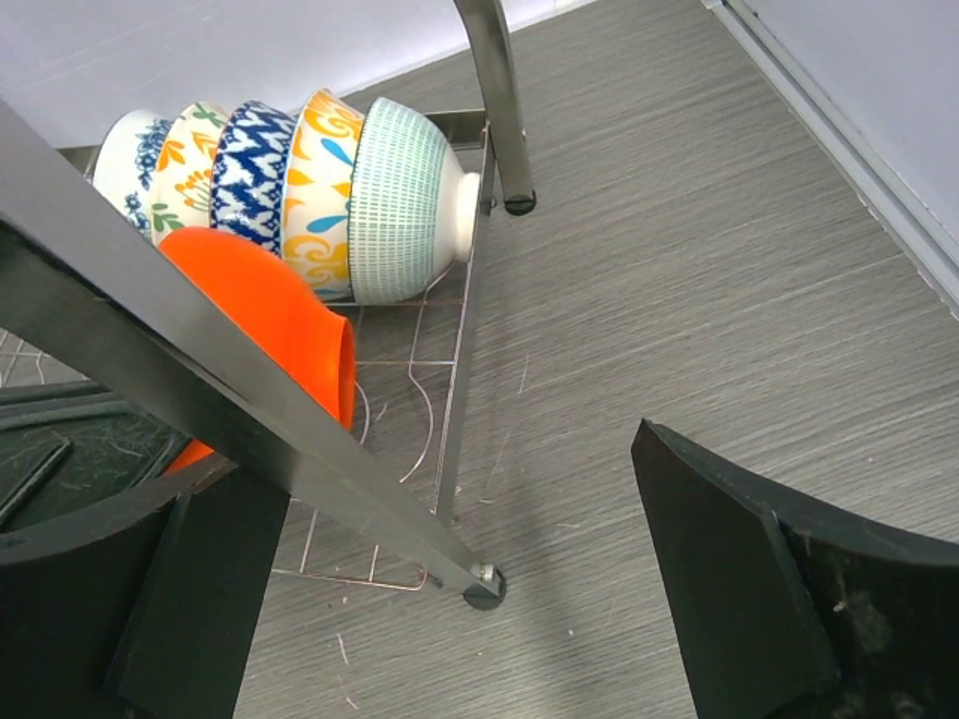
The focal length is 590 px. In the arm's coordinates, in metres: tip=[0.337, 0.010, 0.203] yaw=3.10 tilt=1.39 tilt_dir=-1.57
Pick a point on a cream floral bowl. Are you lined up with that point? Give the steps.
Cream floral bowl: at (185, 165)
Spot straight below the gripper: (547, 569)
Error right in the picture ~ -0.160 m
Error up in the picture ~ 0.182 m
Picture right, in the arm's axes = (cos(yaw), sin(yaw)) = (cos(3.10), sin(3.10)) = (-0.999, 0.042)
Picture up, in the arm's axes = (-sin(yaw), cos(yaw)) = (-0.042, -0.999)
Move = error right * picture right + error up * picture up = -0.160 * (-0.999, 0.042) + 0.182 * (-0.042, -0.999) = (0.152, -0.189) m
Goal = tip + move = (0.337, 0.010) + (0.152, -0.189) = (0.489, -0.179) m
Distance to move = sqrt(0.152**2 + (-0.189)**2) = 0.243 m
Lined up (within 0.02 m)? 0.243 >= 0.02, so no
